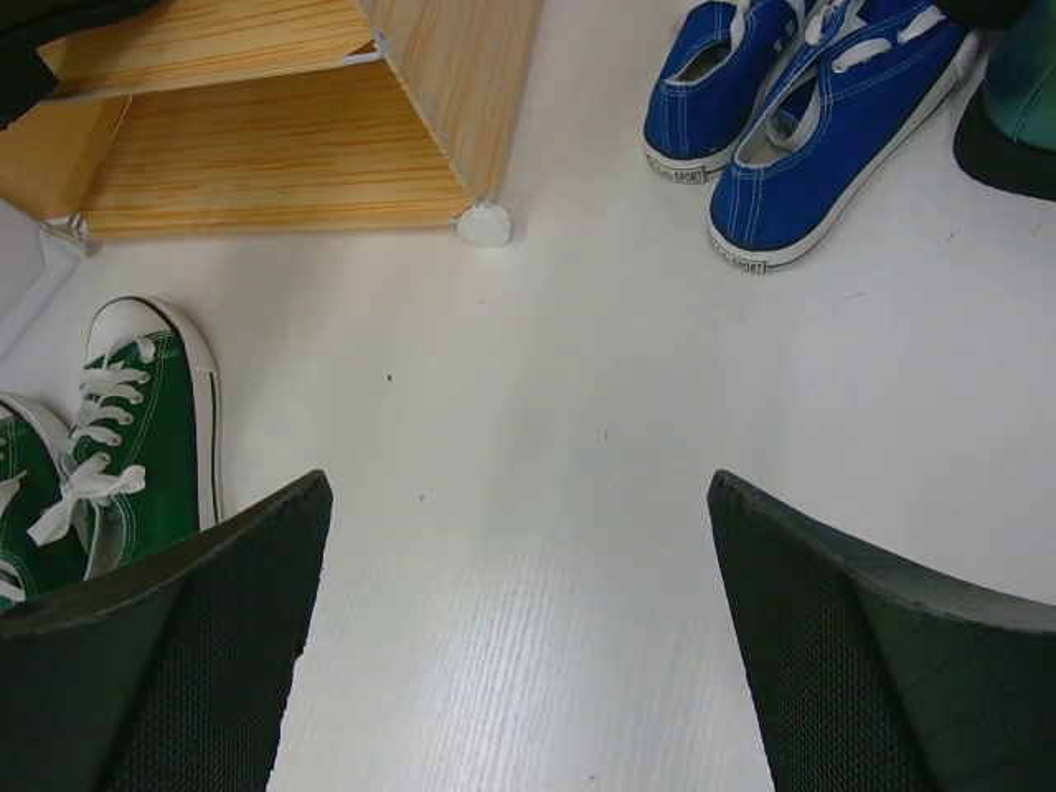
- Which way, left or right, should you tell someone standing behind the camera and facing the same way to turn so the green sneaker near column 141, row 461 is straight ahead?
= left
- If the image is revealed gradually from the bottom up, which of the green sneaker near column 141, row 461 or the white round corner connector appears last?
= the white round corner connector
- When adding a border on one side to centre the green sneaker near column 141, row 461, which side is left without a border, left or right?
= right
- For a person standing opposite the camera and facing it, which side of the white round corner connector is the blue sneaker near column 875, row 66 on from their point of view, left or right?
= left
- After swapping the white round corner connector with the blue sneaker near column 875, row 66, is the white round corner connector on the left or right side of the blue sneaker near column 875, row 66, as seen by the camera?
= right
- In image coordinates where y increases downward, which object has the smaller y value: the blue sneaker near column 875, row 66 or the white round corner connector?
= the blue sneaker
